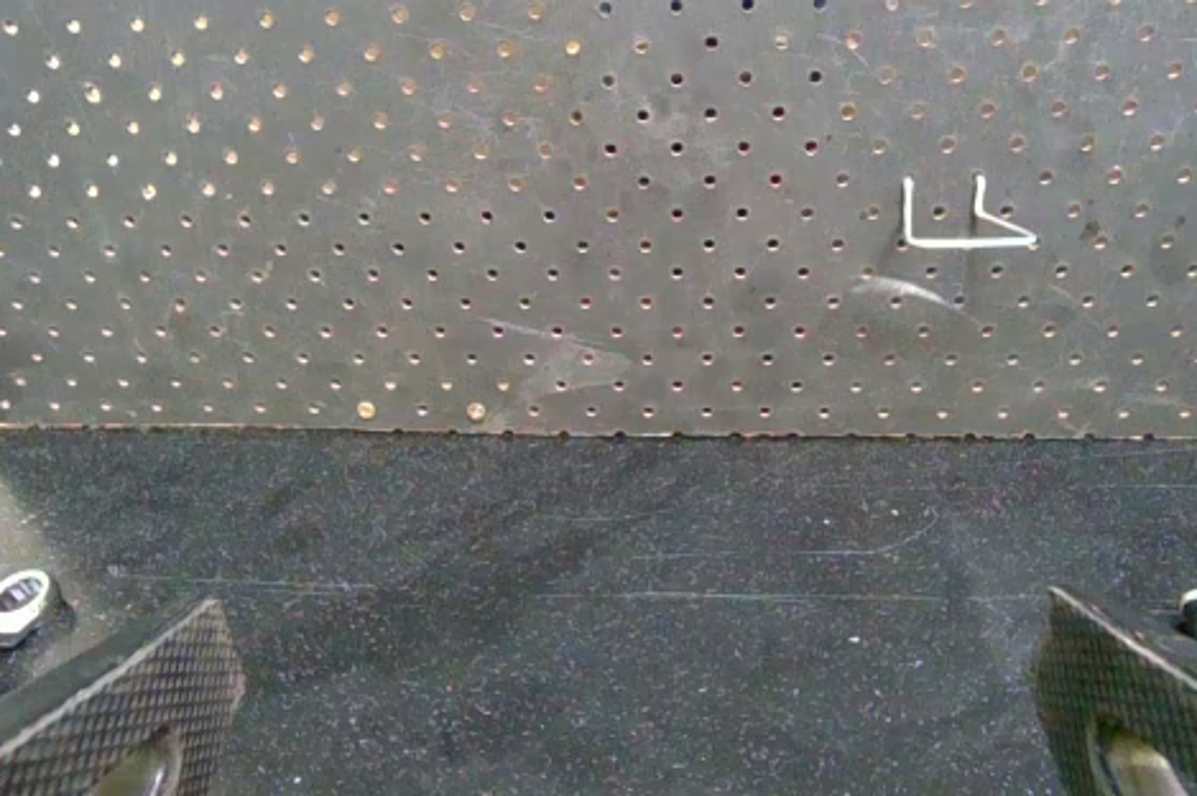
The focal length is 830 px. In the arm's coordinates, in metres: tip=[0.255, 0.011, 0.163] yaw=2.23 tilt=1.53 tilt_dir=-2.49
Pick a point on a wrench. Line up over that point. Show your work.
Wrench: at (21, 600)
Spot straight below the gripper: below the image
Gap right in the image ≈ -0.234 m
Gap up in the image ≈ 0.141 m
Image right, in the arm's axes = (cos(yaw), sin(yaw)) = (cos(2.23), sin(2.23)) = (-0.612, 0.790)
Image up, in the arm's axes = (-sin(yaw), cos(yaw)) = (-0.790, -0.612)
Move = gap right · image right + gap up · image up = -0.234 · (-0.612, 0.790) + 0.141 · (-0.790, -0.612) = (0.032, -0.271) m
Target = tip + move = (0.255, 0.011) + (0.032, -0.271) = (0.287, -0.260) m
Length of the move = √(0.032² + (-0.271)²) = 0.273 m
Lined up to begin with (within 0.02 m)? 0.273 ≥ 0.02, so no
